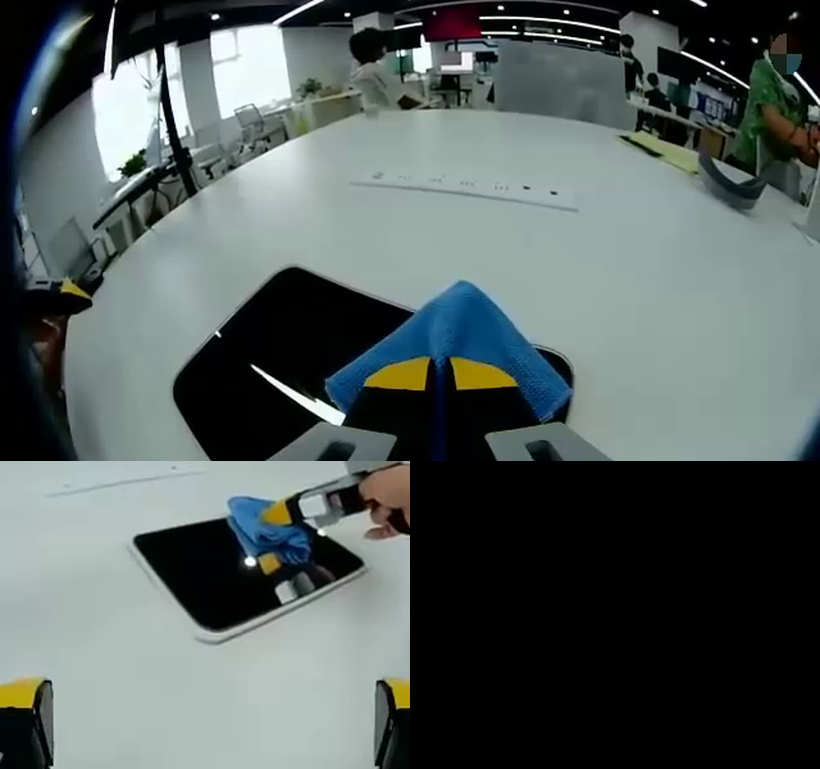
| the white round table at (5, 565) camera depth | 11 in |
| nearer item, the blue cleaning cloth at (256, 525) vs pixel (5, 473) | the blue cleaning cloth at (256, 525) |
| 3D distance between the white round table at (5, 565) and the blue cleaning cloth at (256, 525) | 11 in |
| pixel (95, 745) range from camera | 7 in |
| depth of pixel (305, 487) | 21 in |
